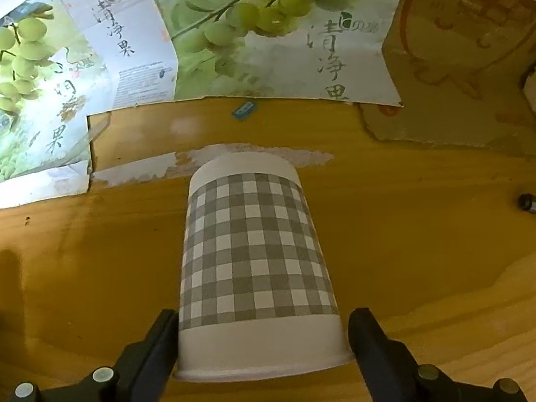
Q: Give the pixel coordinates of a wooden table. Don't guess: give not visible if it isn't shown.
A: (431, 261)
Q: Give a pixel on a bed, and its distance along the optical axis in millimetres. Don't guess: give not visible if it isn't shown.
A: not visible
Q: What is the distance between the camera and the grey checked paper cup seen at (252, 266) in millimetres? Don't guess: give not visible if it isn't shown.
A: 94 millimetres.
